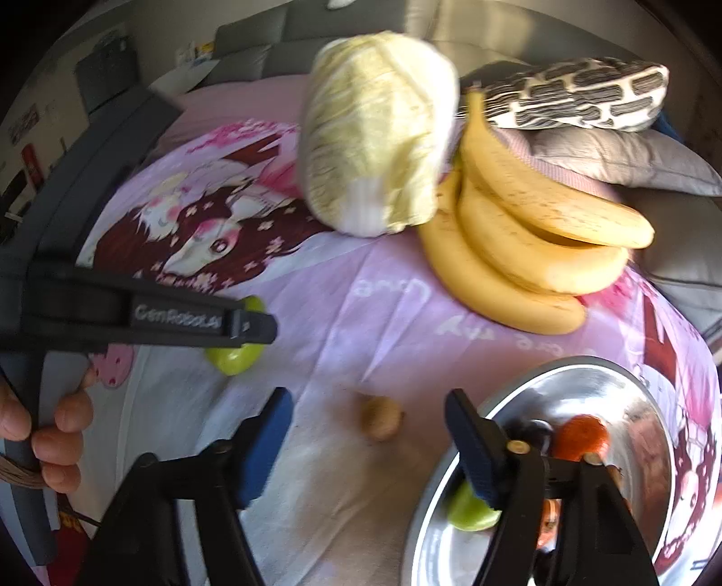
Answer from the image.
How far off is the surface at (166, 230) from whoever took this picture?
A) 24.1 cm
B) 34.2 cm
A
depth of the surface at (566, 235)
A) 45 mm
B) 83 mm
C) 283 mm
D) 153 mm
D
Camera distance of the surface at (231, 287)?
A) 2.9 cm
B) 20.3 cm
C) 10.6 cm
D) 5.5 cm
B
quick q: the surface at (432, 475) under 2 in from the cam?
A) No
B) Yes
A
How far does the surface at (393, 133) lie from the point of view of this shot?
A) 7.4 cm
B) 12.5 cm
B
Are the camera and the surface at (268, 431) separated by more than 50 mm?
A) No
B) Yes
B
